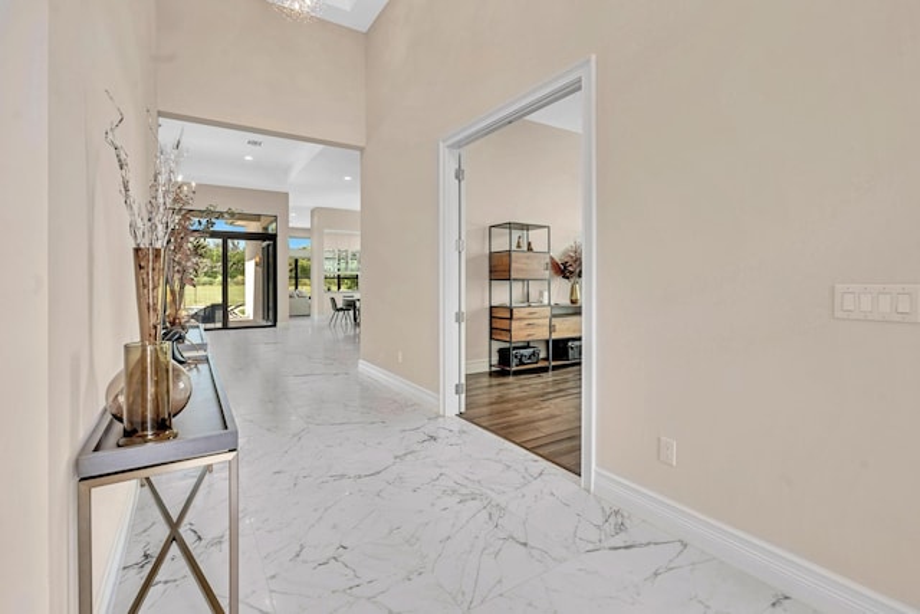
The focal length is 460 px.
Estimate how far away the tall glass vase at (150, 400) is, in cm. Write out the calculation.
Edge pixels: (147, 341), (147, 443)
Physical span ≈ 30.0 cm
Apparent span = 443 - 341 = 102 px
Distance from the camera = focal length × physical span / apparent span = 460 × 30.0 / 102 = 135.3 cm
